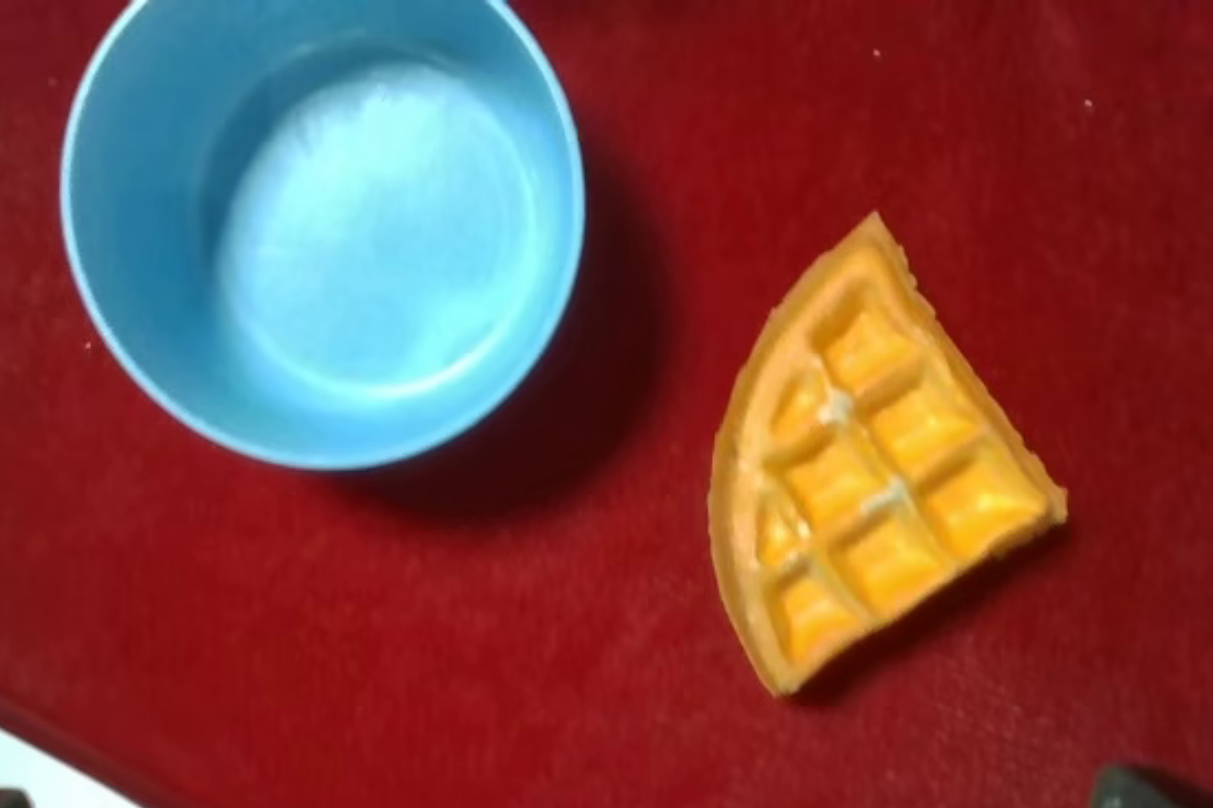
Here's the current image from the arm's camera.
Q1. From this photo, how wide is the orange waffle wedge seen at x=872, y=473? Roughly is fine. Use a full sentence.
A1. The orange waffle wedge seen at x=872, y=473 is roughly 3 inches across.

Q2. Say the depth of the orange waffle wedge seen at x=872, y=473. Roughly is fine. Use a full sentence.
A2. The orange waffle wedge seen at x=872, y=473 lies at roughly 12 inches from the camera.

